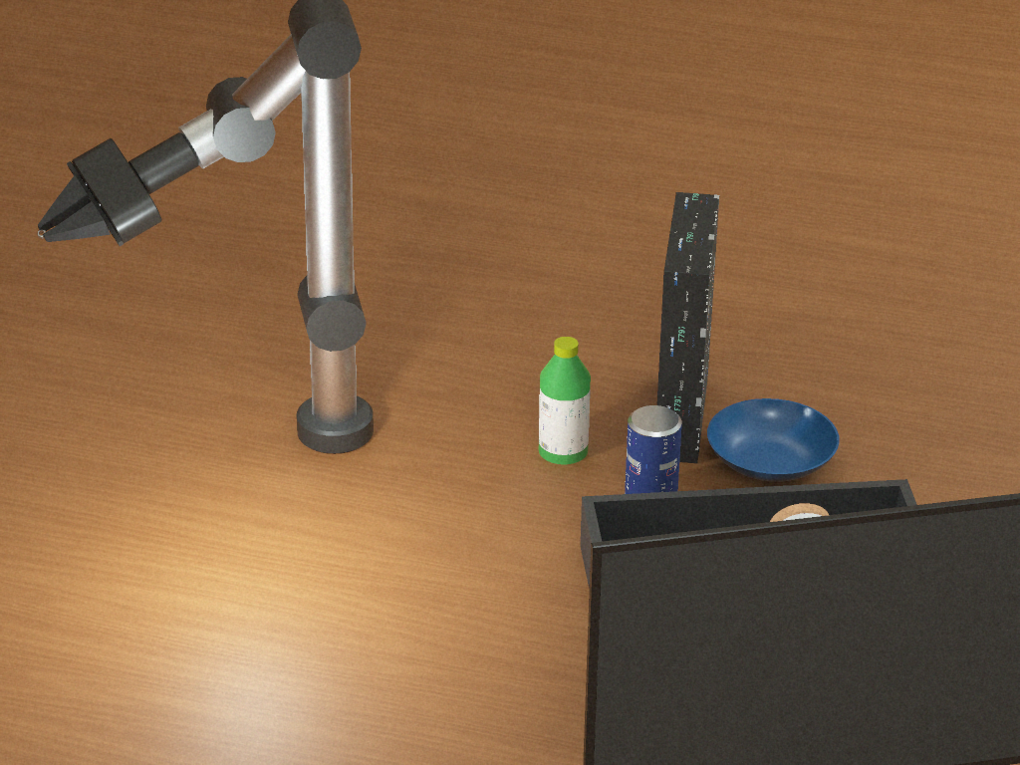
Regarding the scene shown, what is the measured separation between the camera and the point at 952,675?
104.24 inches

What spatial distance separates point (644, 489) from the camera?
3236 millimetres

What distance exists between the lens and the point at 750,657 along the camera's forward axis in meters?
2.579

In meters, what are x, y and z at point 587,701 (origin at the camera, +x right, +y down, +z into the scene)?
(0.076, 0.313, 2.569)

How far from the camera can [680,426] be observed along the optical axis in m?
3.209

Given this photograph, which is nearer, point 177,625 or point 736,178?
point 177,625

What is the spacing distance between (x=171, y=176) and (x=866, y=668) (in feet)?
3.537

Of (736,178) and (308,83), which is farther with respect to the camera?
(736,178)

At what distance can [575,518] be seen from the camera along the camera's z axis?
324.7cm

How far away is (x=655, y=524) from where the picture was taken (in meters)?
3.179

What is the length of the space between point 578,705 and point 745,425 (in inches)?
22.86

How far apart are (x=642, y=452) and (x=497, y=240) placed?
27.08 inches

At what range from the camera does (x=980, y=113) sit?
4.147m

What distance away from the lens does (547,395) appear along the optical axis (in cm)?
329.5

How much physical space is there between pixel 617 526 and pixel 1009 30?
5.260 ft

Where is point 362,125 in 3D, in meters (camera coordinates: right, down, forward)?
(-0.231, -0.402, 4.091)
